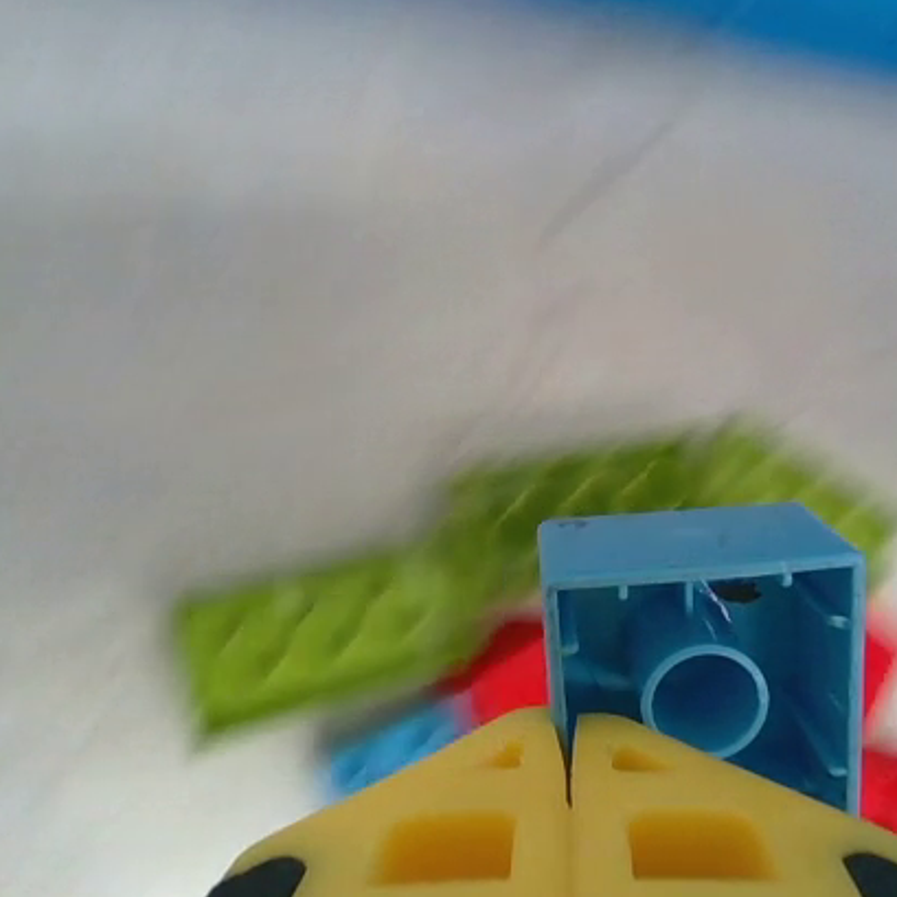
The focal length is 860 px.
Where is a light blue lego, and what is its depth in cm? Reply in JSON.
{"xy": [698, 634], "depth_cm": 9.1}
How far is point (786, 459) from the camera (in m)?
0.247
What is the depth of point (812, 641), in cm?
9.7
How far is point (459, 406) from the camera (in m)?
0.222
